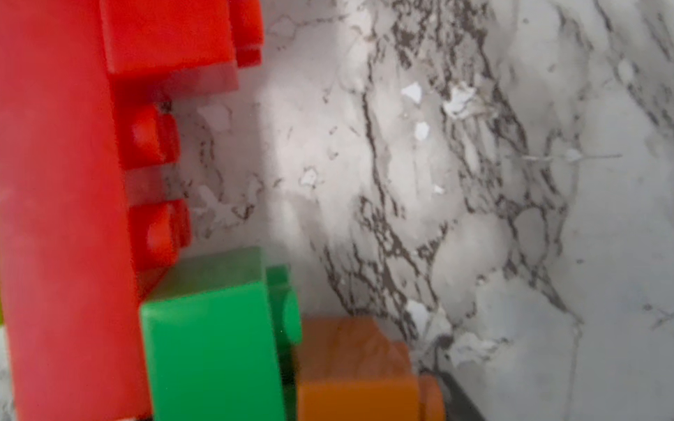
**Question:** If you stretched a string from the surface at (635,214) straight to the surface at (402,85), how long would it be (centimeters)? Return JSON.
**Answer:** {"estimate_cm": 6.7}

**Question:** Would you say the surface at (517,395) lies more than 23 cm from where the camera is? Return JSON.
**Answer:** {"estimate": false}

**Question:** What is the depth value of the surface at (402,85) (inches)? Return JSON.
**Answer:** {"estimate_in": 4.4}

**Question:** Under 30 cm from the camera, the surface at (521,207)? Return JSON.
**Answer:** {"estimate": true}

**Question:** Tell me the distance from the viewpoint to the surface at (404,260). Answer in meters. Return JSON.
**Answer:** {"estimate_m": 0.114}

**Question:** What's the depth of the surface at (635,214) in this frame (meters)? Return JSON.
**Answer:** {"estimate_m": 0.127}

